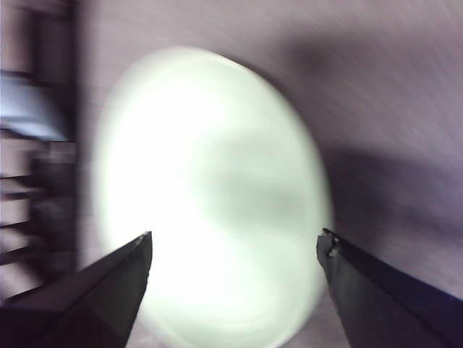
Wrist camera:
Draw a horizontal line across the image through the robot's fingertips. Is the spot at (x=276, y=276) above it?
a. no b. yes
a
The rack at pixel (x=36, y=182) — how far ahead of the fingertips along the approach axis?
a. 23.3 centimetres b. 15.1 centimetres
a
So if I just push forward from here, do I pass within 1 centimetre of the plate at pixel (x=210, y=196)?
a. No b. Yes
a
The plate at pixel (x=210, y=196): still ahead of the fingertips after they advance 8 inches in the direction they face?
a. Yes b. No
b
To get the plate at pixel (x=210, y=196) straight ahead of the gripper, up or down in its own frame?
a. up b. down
b
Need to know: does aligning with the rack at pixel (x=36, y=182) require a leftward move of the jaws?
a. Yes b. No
a
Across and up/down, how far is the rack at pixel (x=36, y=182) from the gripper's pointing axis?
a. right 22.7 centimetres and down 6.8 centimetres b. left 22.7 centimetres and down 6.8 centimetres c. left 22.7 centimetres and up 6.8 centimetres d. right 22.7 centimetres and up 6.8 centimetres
b
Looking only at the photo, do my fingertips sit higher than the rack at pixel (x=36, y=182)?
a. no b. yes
a
